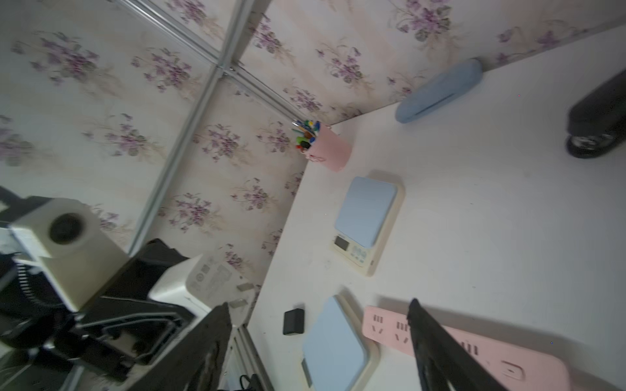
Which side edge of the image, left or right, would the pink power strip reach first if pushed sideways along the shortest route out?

right

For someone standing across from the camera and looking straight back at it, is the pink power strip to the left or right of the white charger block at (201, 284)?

left

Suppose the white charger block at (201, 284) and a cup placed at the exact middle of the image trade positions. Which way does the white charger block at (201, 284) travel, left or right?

right

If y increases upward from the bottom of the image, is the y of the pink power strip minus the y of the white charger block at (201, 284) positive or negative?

negative

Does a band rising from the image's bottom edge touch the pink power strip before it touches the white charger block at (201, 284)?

yes

